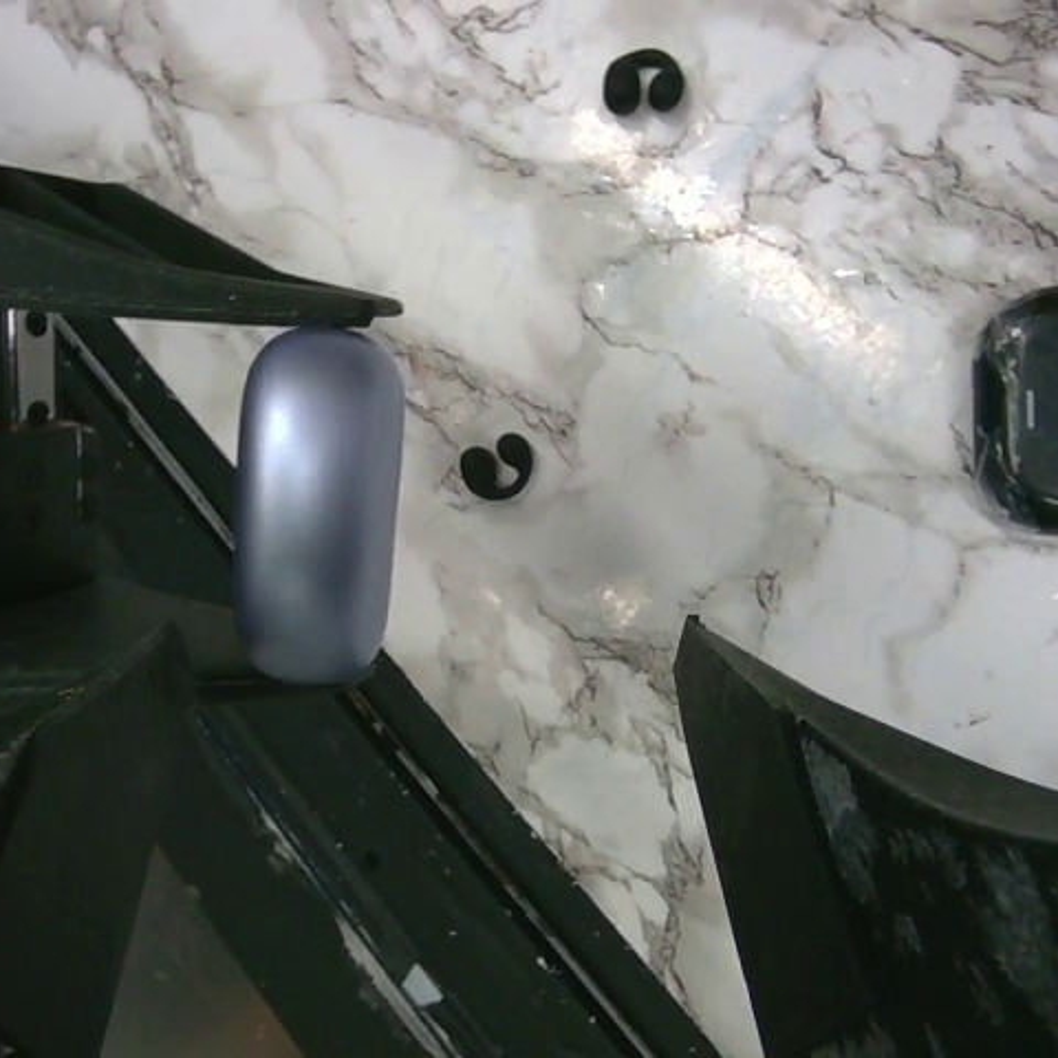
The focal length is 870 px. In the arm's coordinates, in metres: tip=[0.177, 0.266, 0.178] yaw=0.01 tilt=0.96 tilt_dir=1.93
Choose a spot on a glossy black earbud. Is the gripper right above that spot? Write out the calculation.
Glossy black earbud: pixel (622, 76)
Spot straight below the gripper: (658, 593)
Offset right in the picture ~ -0.006 m
Offset up in the picture ~ 0.173 m
Picture right, in the arm's axes = (cos(yaw), sin(yaw)) = (cos(0.01), sin(0.01)) = (1.000, 0.010)
Picture up, in the arm's axes = (-sin(yaw), cos(yaw)) = (-0.010, 1.000)
Move = offset right * picture right + offset up * picture up = -0.006 * (1.000, 0.010) + 0.173 * (-0.010, 1.000) = (-0.008, 0.173) m
Goal = tip + move = (0.177, 0.266) + (-0.008, 0.173) = (0.169, 0.439) m
Length of the move = sqrt((-0.008)**2 + 0.173**2) = 0.173 m
Lined up (within 0.02 m)? 0.173 >= 0.02, so no
